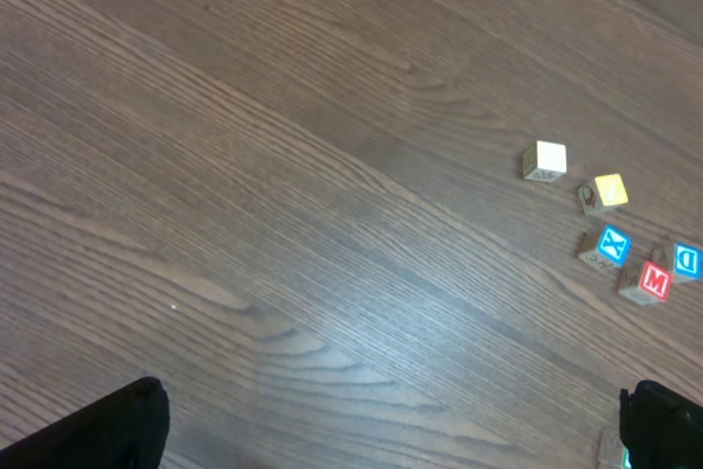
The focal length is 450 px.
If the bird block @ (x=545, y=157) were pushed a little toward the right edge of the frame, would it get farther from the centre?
yes
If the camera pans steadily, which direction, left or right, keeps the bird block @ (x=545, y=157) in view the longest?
right
